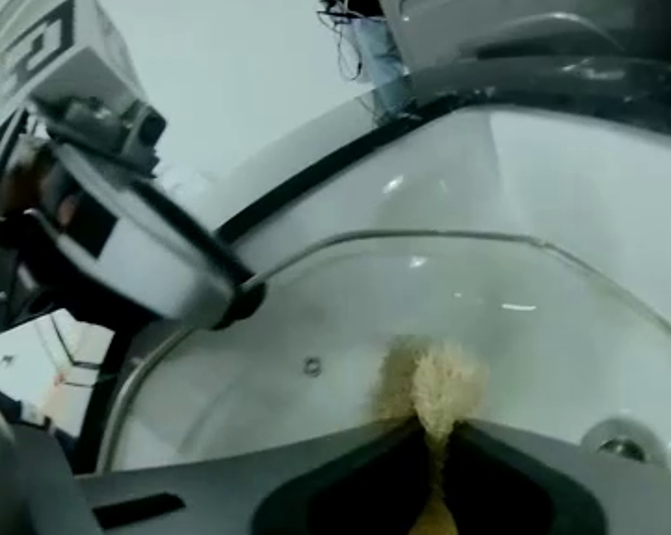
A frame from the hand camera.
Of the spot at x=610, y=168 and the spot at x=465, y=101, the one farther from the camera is the spot at x=465, y=101.
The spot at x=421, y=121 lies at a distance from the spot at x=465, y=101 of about 3.9 cm.
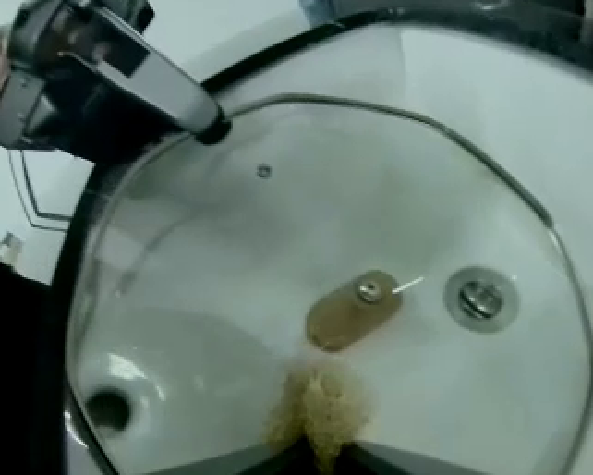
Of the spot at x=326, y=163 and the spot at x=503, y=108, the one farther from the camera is the spot at x=326, y=163.
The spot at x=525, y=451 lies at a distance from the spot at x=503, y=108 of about 24.3 cm.
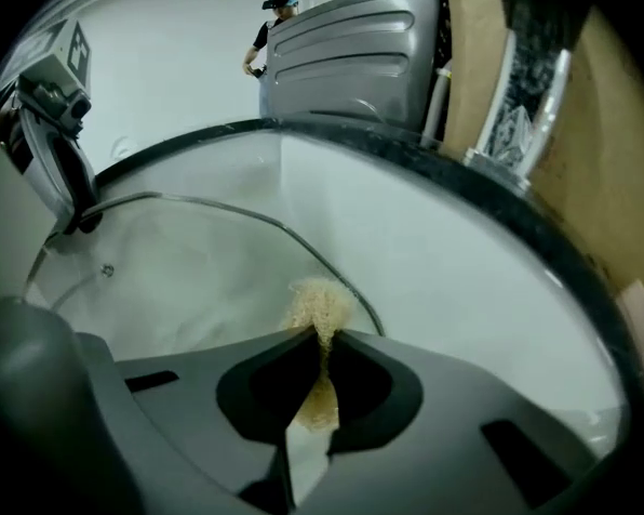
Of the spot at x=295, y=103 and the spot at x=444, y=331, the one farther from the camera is the spot at x=295, y=103.
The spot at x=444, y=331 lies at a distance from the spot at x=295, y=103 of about 57.0 cm.
